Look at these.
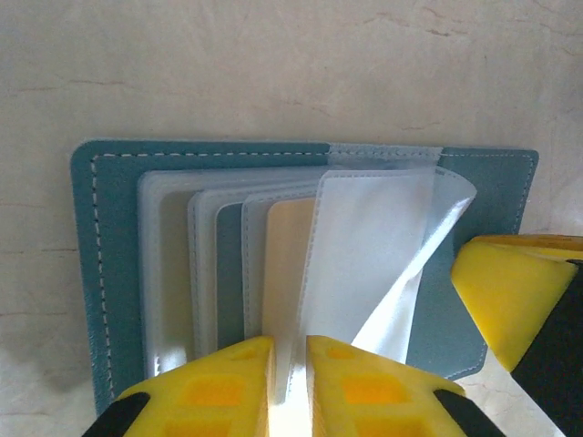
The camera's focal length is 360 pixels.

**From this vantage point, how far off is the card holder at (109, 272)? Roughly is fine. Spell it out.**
eight centimetres

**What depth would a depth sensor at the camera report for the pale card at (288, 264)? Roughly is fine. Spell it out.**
nine centimetres

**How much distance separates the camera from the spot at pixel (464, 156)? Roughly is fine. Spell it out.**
twelve centimetres

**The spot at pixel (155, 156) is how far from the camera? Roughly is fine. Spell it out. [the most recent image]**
eight centimetres

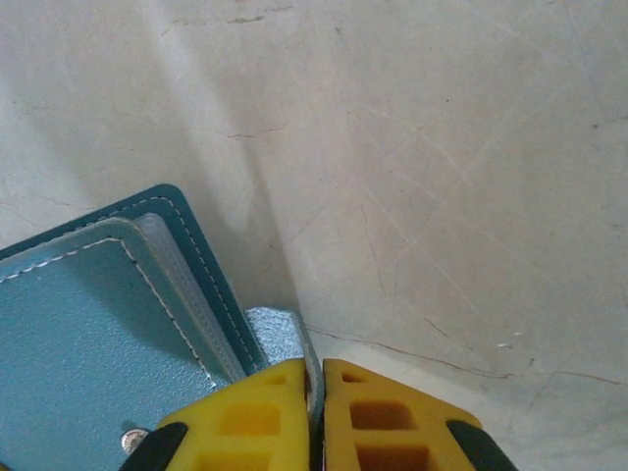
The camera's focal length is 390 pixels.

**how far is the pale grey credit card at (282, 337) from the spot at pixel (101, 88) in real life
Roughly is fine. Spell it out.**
nine centimetres

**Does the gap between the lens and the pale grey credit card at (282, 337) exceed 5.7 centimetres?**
yes

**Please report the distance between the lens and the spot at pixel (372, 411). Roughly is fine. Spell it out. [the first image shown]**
six centimetres

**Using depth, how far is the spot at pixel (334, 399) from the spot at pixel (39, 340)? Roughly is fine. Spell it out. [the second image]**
six centimetres

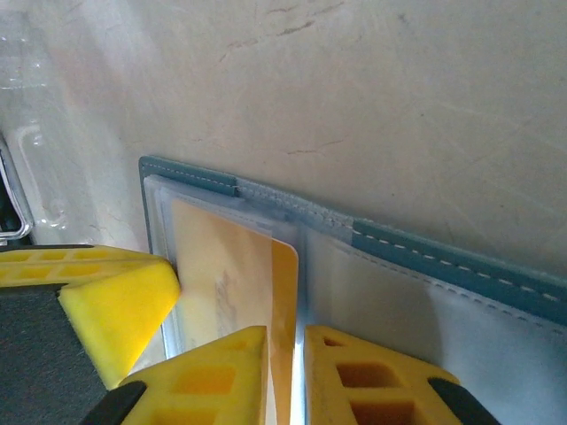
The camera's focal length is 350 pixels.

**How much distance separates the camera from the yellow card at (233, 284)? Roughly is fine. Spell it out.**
eleven centimetres

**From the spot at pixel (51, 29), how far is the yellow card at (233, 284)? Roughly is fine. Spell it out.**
fifteen centimetres

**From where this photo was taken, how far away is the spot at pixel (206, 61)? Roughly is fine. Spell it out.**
ten centimetres

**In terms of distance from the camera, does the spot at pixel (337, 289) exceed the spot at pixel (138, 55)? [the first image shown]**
yes

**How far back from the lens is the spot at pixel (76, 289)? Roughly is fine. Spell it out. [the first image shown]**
eight centimetres

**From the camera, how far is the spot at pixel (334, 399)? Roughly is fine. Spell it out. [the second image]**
seven centimetres

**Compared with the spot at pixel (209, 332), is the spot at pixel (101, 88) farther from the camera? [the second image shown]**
yes

